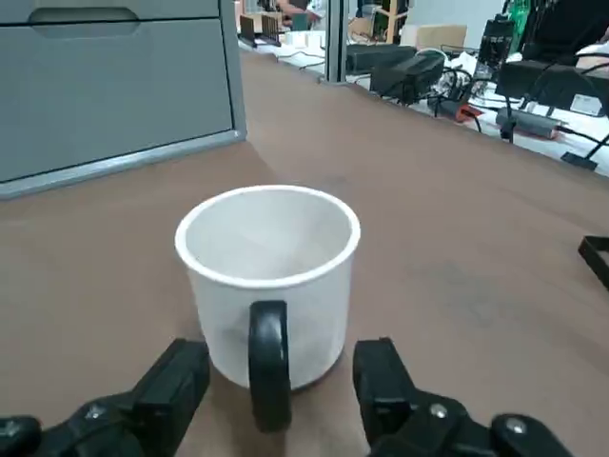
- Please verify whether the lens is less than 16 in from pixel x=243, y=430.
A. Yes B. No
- A. Yes
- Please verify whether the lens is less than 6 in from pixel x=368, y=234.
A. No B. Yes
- A. No
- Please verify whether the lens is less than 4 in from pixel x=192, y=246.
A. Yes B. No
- B. No
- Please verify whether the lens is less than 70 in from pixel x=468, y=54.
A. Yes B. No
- A. Yes
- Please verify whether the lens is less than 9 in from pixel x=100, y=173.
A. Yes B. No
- B. No
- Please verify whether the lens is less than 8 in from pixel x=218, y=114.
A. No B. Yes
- A. No
